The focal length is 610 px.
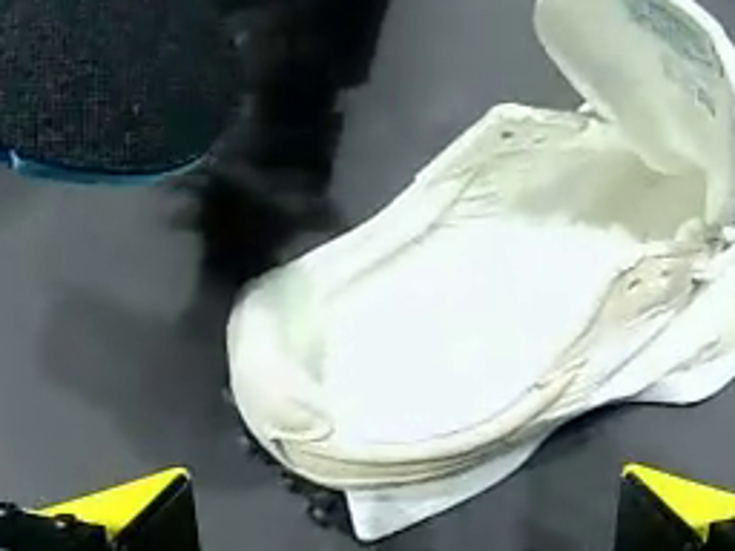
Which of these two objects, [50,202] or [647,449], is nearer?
[647,449]

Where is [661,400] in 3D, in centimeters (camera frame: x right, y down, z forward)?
(12.3, 5.3, 23.2)

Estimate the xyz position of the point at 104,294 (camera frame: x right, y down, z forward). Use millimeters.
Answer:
(-153, 11, 332)

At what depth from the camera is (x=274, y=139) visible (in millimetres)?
363

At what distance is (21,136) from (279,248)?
232 mm

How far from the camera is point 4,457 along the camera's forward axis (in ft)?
0.96

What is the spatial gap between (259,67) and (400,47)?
0.324 ft

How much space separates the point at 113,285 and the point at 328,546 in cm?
19.4

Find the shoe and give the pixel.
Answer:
[541,279]

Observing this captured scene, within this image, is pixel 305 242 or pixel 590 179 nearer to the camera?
pixel 590 179

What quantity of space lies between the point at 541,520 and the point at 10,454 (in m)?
0.28

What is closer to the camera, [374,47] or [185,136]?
[185,136]

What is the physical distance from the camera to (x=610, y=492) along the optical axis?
0.23 m

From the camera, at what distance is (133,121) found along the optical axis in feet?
0.34

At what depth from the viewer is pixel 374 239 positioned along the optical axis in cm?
21.2

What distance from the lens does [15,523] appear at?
0.07 meters

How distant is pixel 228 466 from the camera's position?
26.6 cm

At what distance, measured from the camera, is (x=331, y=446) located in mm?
169
